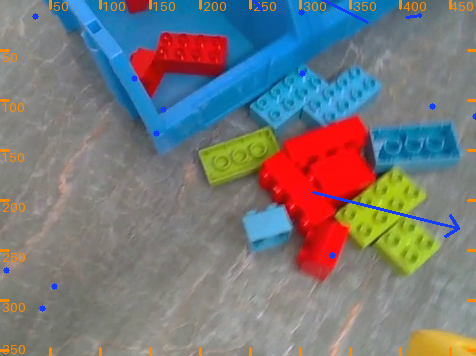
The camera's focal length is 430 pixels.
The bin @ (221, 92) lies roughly twenty-six centimetres from the fingertips.
